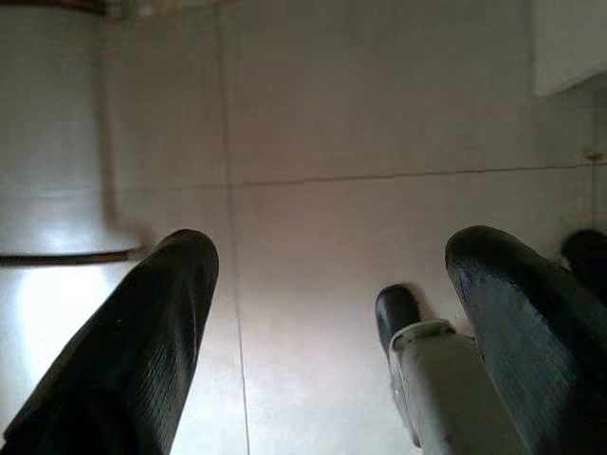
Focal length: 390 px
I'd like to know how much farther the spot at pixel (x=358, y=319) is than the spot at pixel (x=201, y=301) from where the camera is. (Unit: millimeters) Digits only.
568
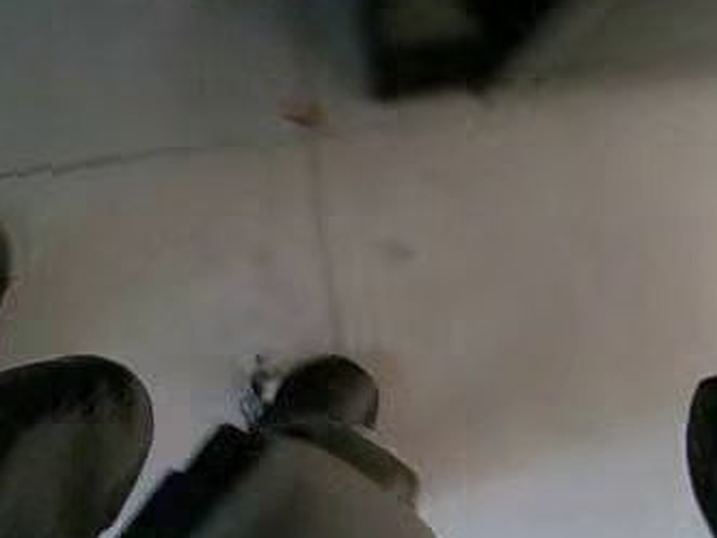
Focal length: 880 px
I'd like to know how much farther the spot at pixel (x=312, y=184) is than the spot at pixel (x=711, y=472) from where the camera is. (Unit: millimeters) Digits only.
518
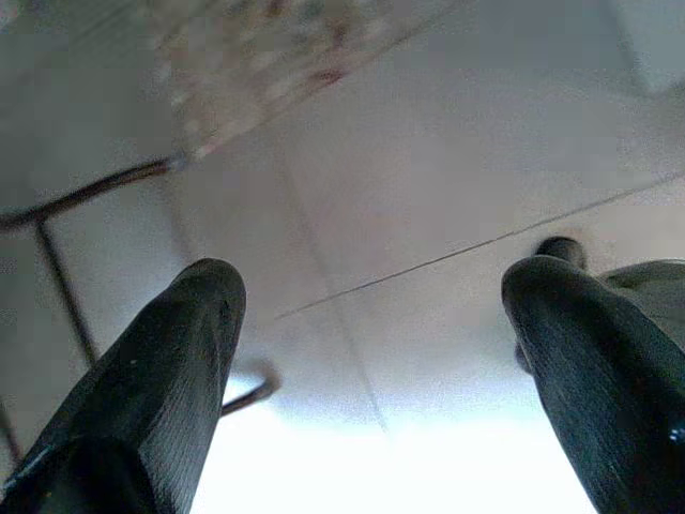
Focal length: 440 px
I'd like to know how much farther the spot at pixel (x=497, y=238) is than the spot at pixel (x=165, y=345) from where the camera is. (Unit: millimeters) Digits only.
557
